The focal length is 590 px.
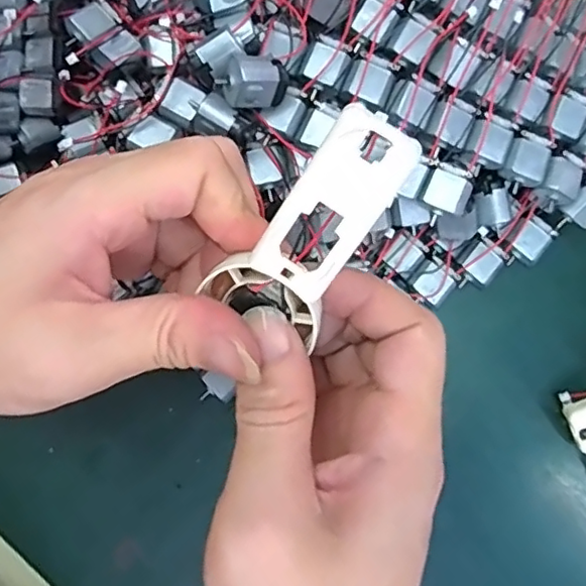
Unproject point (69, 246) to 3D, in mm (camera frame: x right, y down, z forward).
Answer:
(-62, -14, 165)

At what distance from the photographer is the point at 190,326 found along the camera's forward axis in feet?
0.572

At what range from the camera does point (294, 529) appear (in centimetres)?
16.4

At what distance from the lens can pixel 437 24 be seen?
0.229 meters

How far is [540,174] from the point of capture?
0.251 m

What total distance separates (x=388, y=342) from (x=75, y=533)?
0.651ft

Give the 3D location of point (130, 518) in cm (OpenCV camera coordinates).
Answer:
(-7.7, 10.4, 30.7)

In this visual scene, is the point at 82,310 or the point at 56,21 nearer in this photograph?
the point at 82,310

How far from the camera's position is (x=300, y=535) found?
0.164 meters

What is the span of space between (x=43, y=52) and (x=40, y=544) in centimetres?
23.0

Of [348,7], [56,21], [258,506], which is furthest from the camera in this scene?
[56,21]

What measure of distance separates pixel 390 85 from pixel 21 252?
0.508 ft

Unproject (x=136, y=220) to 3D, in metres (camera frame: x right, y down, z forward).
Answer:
(-0.045, -0.022, 0.170)

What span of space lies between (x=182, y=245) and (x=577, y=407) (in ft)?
0.644

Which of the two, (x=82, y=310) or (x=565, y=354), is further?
(x=565, y=354)

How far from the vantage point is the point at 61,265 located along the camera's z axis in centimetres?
16.7

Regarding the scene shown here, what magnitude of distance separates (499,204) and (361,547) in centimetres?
16.4

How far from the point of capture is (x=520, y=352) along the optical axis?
12.07 inches

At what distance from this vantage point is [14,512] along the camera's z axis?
29.8cm

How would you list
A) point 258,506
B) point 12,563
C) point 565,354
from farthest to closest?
point 12,563 → point 565,354 → point 258,506

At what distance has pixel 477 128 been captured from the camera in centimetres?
24.4

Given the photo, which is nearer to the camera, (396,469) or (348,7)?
(396,469)

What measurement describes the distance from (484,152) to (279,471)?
15.8 cm
